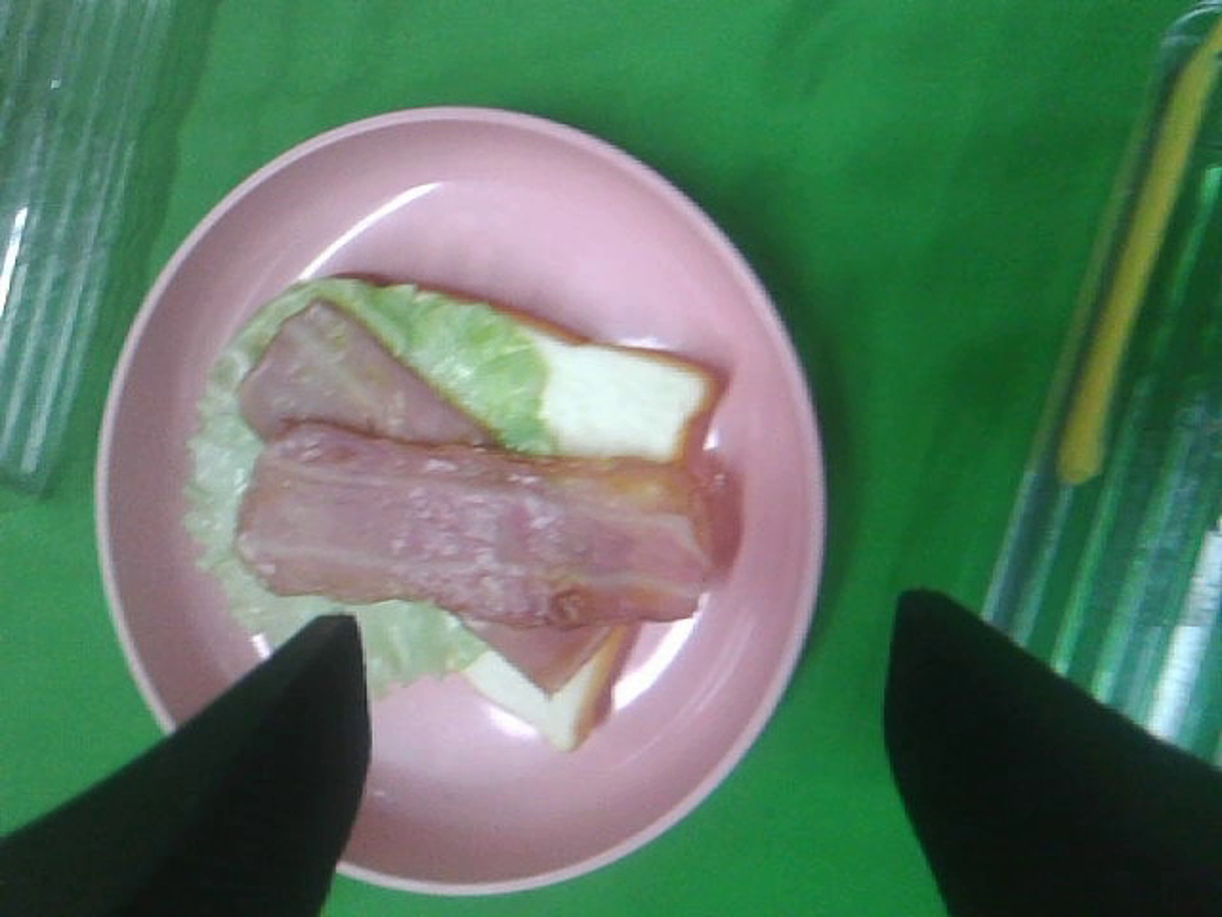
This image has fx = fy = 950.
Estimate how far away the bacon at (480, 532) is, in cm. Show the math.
Actual span ≈ 13.4 cm
Opposite edges: (243, 505), (709, 558)
Span in the image = sqrt((709 - 243)^2 + (558 - 505)^2) = 469 px
Depth = focal length * actual span / span in the image = 950 * 13.4 / 469 = 27.1 cm
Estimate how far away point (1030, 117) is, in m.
0.251
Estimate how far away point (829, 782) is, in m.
0.270
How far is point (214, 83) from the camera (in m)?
0.308
